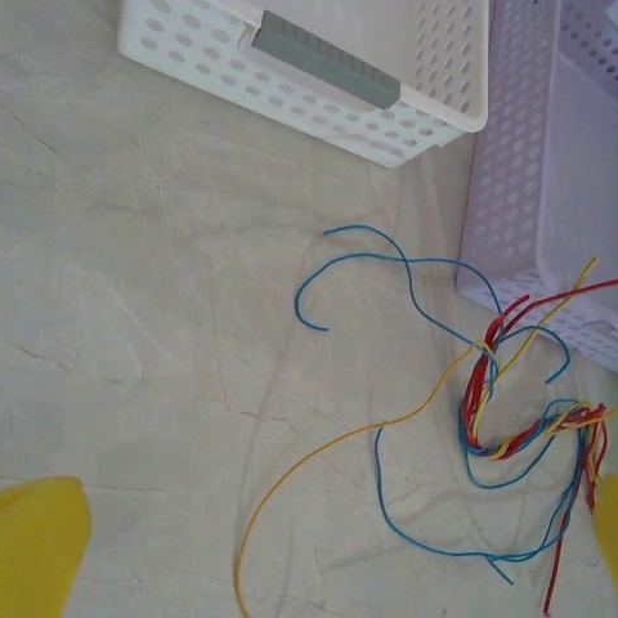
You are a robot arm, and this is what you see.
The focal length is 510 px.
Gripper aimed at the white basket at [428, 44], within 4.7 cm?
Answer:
No
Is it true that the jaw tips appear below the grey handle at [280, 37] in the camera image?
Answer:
Yes
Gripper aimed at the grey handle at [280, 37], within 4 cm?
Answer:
No
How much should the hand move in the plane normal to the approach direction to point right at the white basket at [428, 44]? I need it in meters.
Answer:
0.066 m right, 0.086 m up
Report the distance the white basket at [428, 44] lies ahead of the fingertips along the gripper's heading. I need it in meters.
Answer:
Approximately 0.343 m
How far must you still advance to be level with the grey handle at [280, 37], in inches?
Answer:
Approximately 7.8 in
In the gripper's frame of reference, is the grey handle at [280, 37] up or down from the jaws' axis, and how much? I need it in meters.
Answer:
0.084 m up
